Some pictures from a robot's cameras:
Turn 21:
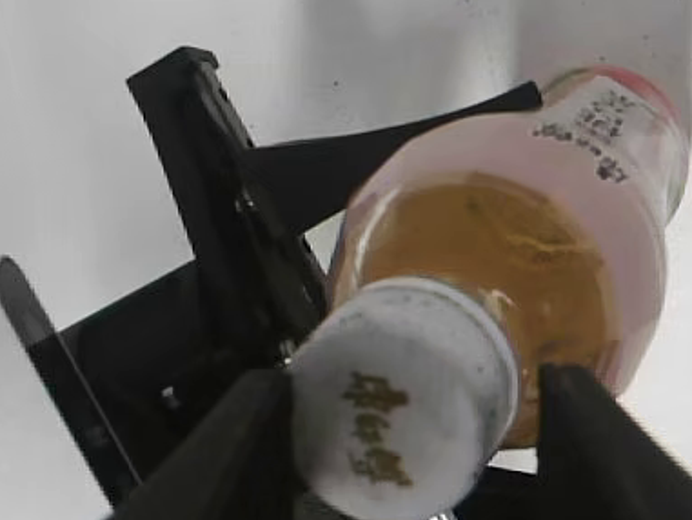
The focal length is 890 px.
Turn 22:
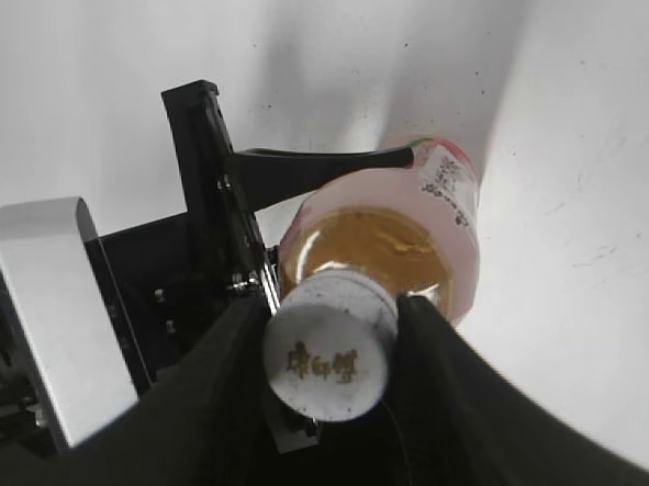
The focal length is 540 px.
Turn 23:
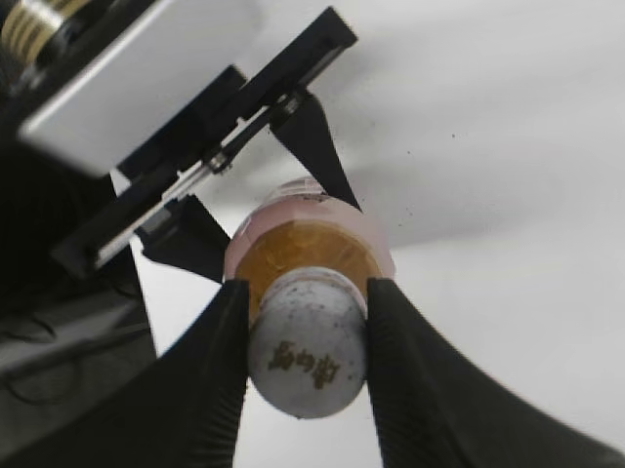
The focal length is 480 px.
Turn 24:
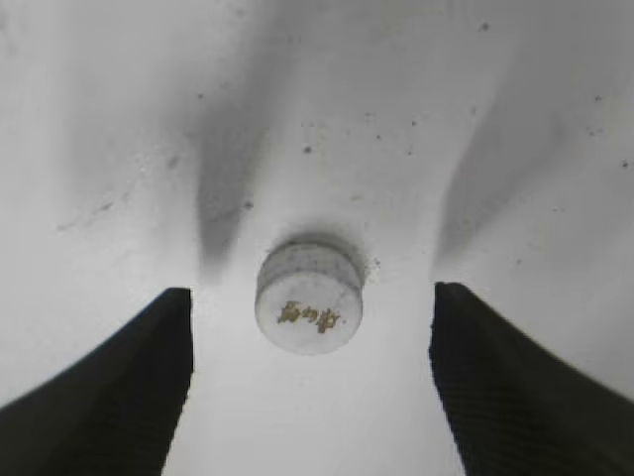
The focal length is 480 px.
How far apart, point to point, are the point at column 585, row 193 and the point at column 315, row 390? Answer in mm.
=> about 95 mm
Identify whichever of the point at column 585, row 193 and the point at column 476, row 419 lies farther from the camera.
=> the point at column 585, row 193
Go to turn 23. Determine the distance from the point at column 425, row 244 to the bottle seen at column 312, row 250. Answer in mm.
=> about 205 mm
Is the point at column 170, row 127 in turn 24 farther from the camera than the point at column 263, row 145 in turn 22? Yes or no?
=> no
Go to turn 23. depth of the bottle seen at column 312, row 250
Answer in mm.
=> about 136 mm
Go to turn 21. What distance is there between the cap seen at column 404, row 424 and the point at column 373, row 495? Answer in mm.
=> about 11 mm
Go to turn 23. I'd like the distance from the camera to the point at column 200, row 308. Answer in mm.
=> about 332 mm
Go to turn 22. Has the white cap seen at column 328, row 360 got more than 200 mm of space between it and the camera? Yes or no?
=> no
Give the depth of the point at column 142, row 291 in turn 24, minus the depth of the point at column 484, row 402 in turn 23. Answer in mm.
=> 67 mm
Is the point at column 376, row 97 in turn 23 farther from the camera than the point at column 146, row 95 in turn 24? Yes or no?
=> yes
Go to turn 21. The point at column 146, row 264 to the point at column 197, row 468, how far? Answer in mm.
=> about 312 mm
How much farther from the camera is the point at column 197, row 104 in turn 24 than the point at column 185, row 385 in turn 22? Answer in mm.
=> 26 mm
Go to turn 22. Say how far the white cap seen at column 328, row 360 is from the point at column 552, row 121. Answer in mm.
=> about 229 mm
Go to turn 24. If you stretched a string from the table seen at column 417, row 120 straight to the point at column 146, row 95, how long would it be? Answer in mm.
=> about 61 mm
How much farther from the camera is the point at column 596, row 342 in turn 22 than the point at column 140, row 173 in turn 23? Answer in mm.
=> 126 mm
